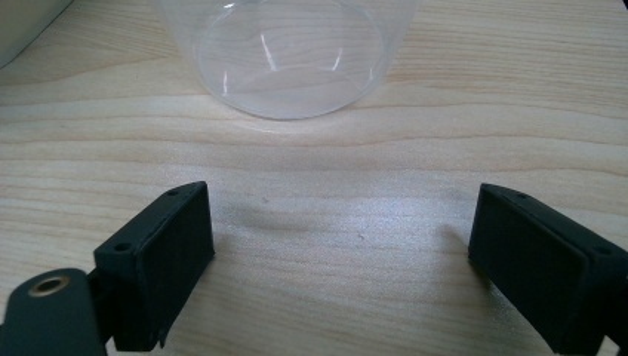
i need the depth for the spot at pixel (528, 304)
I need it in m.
I'd say 0.069 meters.

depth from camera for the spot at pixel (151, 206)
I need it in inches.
About 2.8 inches.

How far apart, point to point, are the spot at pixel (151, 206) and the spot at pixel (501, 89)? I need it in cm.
That's roughly 13.8 centimeters.

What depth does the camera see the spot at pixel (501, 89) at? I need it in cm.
That's 13.5 centimeters.

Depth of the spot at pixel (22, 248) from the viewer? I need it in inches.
That's 4.0 inches.

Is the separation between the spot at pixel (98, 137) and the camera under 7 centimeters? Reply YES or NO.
NO

